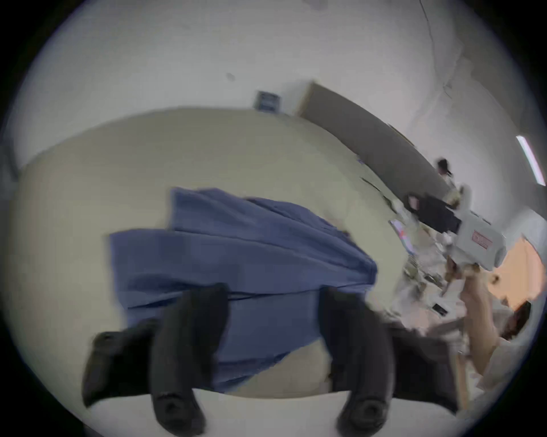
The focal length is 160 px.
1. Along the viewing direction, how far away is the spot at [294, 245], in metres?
It's roughly 0.333 m from the lens.
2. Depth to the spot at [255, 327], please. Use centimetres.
Estimated at 21.9 cm.
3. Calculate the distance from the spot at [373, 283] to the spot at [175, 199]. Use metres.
~0.529 m
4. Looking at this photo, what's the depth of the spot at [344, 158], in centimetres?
I'd estimate 77.5 cm.
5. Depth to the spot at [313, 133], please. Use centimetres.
88.0 cm, roughly.
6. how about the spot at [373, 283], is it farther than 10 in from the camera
yes
